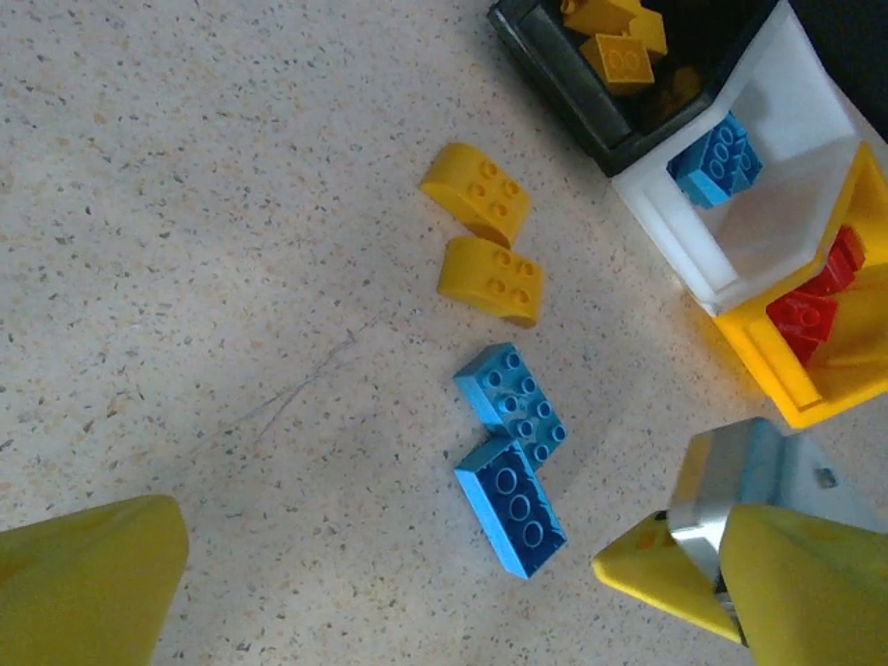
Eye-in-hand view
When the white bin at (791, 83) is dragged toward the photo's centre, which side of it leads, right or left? left
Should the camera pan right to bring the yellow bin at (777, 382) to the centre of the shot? yes
